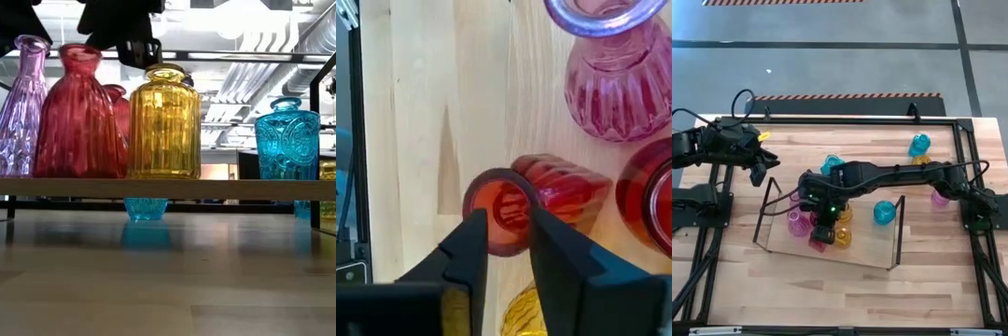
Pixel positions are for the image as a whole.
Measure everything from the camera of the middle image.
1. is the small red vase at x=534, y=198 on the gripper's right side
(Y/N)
Y.
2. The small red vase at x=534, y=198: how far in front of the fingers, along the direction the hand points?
1.1 centimetres.
